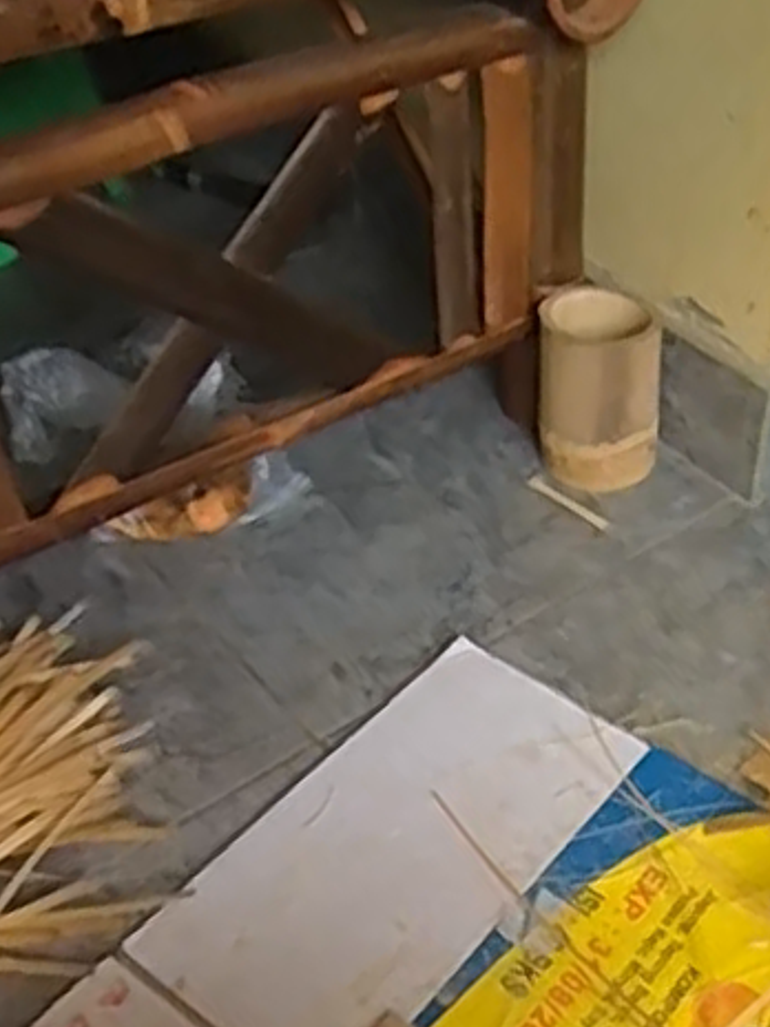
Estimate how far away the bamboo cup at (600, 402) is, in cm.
92.6
